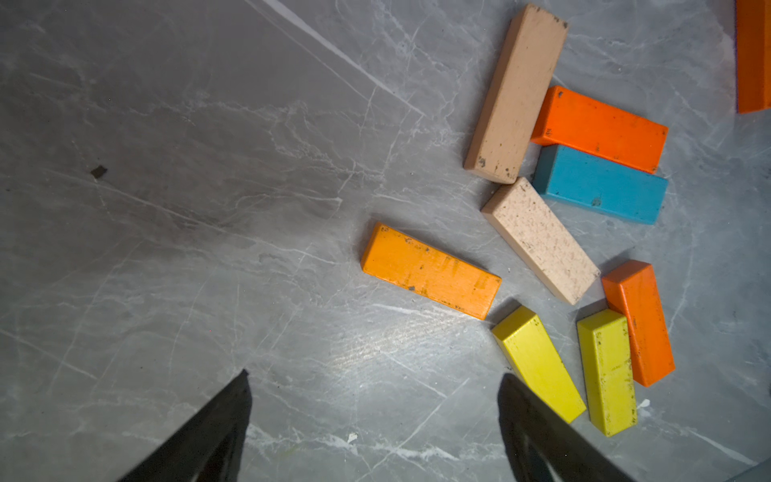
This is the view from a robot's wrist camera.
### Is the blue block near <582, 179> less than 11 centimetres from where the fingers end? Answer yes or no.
no

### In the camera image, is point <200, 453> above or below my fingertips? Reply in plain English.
Point <200, 453> appears below the fingertips in the camera image.

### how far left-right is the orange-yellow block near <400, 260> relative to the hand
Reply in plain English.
1.3 centimetres to the right to line up with the orange-yellow block near <400, 260>.

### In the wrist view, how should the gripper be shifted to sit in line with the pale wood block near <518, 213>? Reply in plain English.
That's 8.6 centimetres to the right and 2.6 centimetres up.

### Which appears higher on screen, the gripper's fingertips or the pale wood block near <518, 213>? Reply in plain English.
In the image, the pale wood block near <518, 213> appears higher than the gripper's fingertips.

